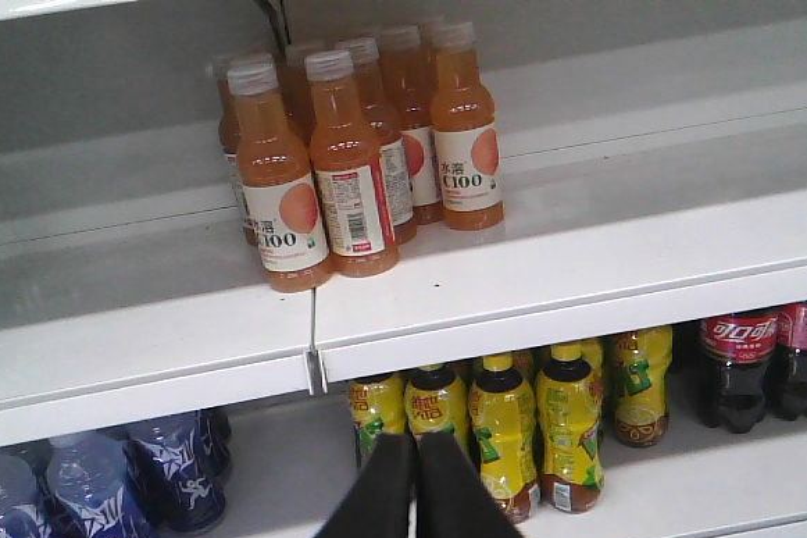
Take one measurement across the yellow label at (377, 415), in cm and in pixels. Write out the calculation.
Physical size ≈ 5.5 cm
Edges: (354, 420), (403, 411)
Size in pixels = √((403 − 354)² + (420 − 411)²) = 50 px
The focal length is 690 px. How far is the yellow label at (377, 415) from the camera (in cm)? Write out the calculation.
Distance = focal length × physical size ÷ size in pixels = 690 × 5.5 ÷ 50 = 75.9 cm
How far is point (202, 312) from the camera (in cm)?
63.4
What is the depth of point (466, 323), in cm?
55.5
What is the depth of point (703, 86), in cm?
83.2
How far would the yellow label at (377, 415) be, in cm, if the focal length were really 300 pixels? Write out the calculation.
Distance = focal length × physical size ÷ size in pixels = 300 × 5.5 ÷ 50 = 33.0 cm
